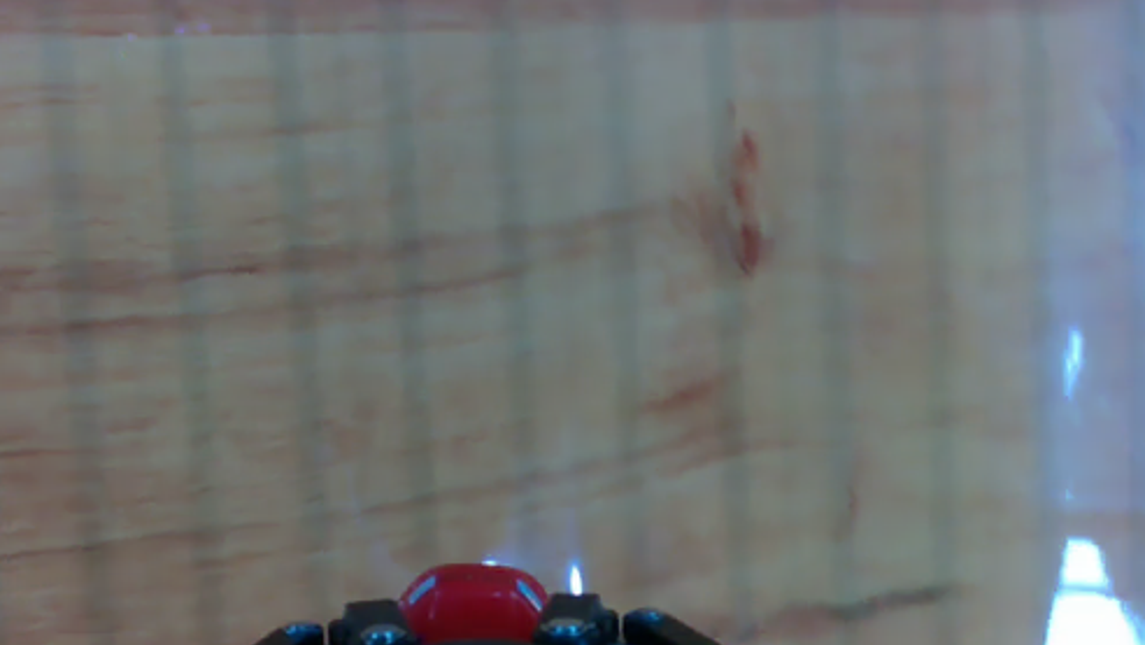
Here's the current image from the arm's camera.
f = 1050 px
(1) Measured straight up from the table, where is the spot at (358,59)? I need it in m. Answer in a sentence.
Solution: Relative to the table, the height of the spot at (358,59) is 0.00 meters.
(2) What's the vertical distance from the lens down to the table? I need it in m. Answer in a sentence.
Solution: The lens's height over the table is 0.40 meters.
